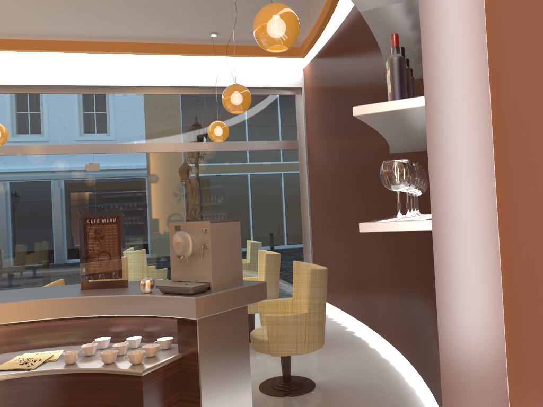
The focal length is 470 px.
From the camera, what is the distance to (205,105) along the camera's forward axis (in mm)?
7411

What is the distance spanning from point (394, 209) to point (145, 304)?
276 centimetres

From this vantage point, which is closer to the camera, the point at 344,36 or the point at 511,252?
the point at 511,252

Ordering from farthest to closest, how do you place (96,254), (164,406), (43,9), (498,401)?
(43,9) → (96,254) → (164,406) → (498,401)

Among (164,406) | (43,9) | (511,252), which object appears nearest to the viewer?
(511,252)

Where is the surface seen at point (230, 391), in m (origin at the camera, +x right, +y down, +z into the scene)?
(-0.21, 0.94, 2.36)

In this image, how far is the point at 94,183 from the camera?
702 cm

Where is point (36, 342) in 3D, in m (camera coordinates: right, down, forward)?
(-1.22, 0.72, 2.43)

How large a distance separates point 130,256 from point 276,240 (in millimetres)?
2268

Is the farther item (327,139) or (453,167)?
(327,139)

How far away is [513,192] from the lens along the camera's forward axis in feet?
6.05

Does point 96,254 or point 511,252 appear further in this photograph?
point 96,254

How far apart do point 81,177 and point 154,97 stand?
163cm

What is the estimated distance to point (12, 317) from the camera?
2.24m

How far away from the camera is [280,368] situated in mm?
4446

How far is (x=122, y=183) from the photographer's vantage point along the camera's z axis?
7.11 m

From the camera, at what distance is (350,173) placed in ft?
19.0

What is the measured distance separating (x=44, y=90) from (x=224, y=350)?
19.8ft

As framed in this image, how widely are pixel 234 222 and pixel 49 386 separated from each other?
111 cm

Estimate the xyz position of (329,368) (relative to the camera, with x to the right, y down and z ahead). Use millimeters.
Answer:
(538, 1531, 4360)

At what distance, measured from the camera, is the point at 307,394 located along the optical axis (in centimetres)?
376

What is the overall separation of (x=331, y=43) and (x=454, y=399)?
5546mm

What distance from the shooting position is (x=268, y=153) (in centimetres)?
760
